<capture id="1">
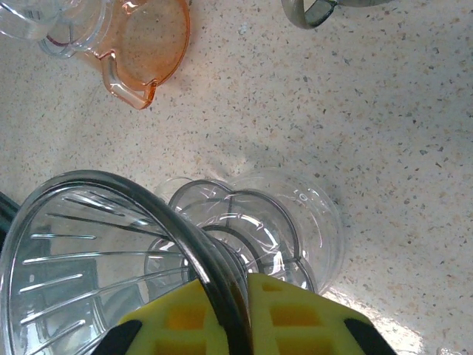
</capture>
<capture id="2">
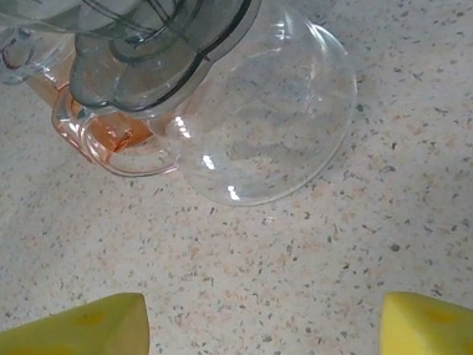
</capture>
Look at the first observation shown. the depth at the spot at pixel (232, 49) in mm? 249 mm
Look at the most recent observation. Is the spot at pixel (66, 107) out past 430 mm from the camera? no
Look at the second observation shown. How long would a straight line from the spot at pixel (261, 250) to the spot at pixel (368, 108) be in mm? 89 mm
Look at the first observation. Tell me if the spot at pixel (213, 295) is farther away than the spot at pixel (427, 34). no
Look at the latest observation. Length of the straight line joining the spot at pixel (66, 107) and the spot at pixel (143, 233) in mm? 86 mm
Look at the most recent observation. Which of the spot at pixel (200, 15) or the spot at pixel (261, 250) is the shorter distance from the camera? the spot at pixel (200, 15)
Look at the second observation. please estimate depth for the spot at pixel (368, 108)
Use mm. 240 mm
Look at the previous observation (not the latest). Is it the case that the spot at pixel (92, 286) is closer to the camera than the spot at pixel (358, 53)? yes
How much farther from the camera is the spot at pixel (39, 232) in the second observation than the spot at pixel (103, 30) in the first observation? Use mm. 159 mm
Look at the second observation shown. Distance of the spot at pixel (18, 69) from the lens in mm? 260 mm
